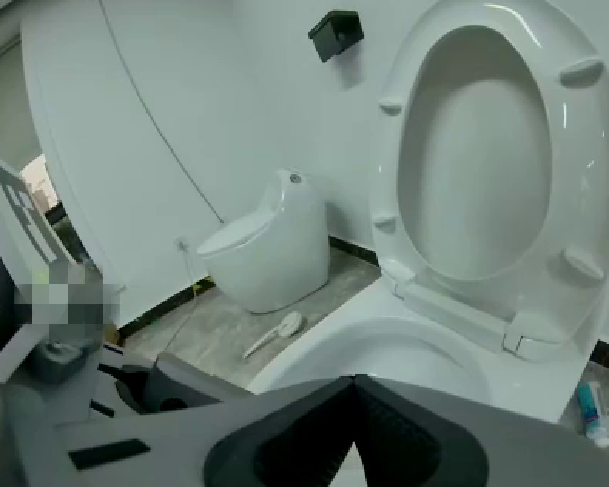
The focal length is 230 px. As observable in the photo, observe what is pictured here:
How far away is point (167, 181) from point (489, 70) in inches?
72.26

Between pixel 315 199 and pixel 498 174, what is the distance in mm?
899

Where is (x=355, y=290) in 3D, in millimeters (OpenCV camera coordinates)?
(249, 234, 1118)

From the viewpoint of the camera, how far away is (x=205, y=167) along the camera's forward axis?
5.408 ft

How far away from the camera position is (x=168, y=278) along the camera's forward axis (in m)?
1.713

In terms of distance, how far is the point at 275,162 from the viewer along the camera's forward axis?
1.796 metres

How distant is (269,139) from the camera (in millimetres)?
1737

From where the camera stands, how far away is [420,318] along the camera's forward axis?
334 mm

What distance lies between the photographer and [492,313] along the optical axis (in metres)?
0.234

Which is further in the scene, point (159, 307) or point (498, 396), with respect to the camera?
point (159, 307)

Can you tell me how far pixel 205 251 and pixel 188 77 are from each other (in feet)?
4.316

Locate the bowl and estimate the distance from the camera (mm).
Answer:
[390, 341], 397 mm

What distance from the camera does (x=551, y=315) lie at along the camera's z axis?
0.160 metres

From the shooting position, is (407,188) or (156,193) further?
(156,193)

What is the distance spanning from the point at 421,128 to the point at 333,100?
2.605ft

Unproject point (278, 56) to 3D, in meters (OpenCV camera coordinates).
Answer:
(-0.192, -1.061, 1.167)

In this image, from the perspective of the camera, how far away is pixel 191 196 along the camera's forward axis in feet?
5.453

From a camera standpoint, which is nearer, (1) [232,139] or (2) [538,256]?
(2) [538,256]
